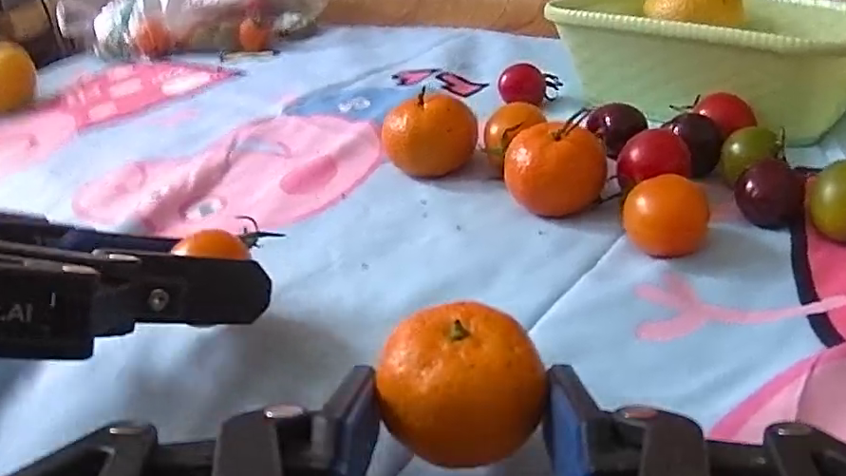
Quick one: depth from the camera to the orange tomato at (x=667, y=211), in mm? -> 226 mm.
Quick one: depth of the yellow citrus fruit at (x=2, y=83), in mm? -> 525 mm.
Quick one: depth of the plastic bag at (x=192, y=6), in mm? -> 594 mm.
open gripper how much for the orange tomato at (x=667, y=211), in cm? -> 2.9 cm.
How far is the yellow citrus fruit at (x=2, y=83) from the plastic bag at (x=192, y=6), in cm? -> 19.0 cm.
